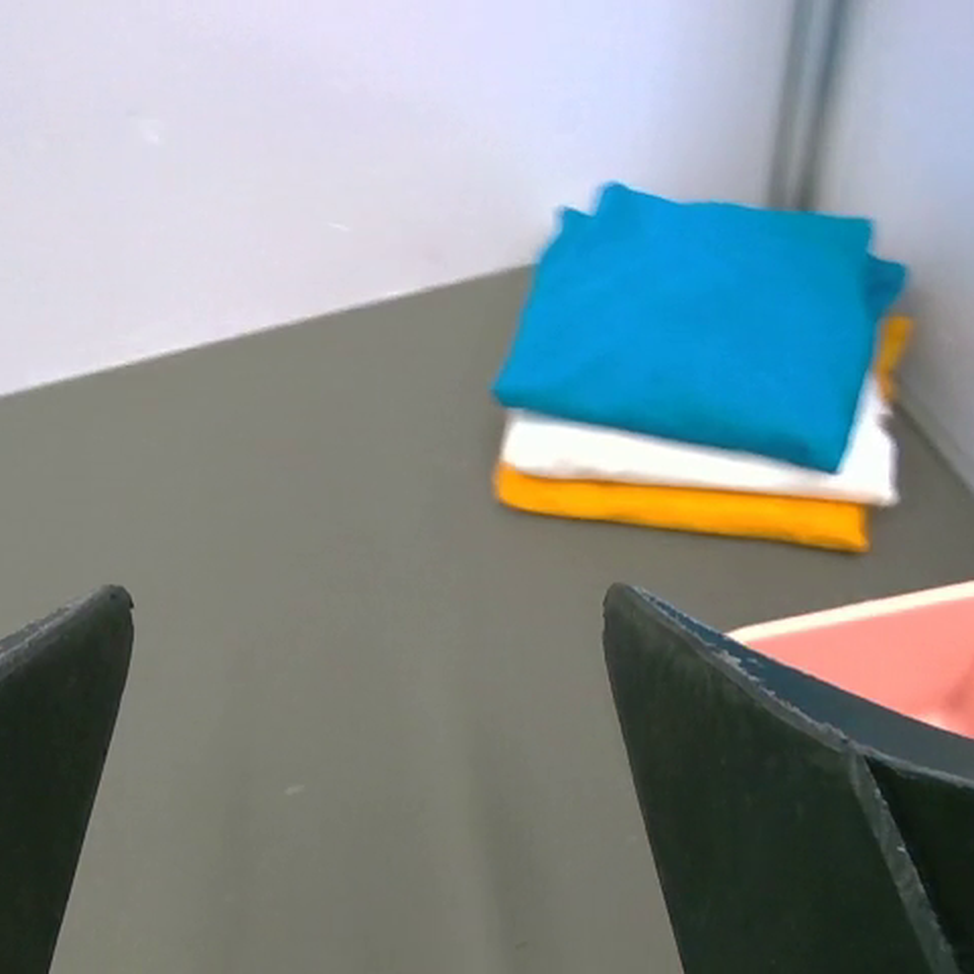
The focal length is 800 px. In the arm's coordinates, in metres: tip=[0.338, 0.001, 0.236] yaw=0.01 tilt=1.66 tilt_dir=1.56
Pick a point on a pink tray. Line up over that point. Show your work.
Pink tray: at (942, 658)
Going straight down, the gripper lands at: (500, 951)
Error right in the picture ≈ 0.181 m
Error up in the picture ≈ 0.073 m
Picture right, in the arm's axes = (cos(yaw), sin(yaw)) = (cos(0.01), sin(0.01)) = (1.000, 0.010)
Picture up, in the arm's axes = (-sin(yaw), cos(yaw)) = (-0.010, 1.000)
Move = error right · picture right + error up · picture up = 0.181 · (1.000, 0.010) + 0.073 · (-0.010, 1.000) = (0.180, 0.075) m
Goal = tip + move = (0.338, 0.001) + (0.180, 0.075) = (0.518, 0.076) m
Length of the move = √(0.180² + 0.075²) = 0.195 m
Lined up before moving (within 0.02 m)? 0.195 ≥ 0.02, so no
